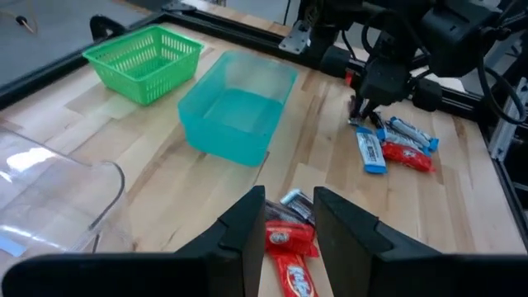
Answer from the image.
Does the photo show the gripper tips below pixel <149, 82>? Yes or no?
Yes.
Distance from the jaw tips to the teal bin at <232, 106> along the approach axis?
35.1 centimeters.
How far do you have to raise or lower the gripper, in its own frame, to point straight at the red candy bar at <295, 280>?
Down 15.1 centimeters.
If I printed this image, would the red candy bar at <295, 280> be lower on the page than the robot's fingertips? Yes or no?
Yes.
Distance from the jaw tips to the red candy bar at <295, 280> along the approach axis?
10.2 centimeters.
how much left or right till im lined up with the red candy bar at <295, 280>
Right 1.8 centimeters.
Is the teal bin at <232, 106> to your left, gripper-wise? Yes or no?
Yes.
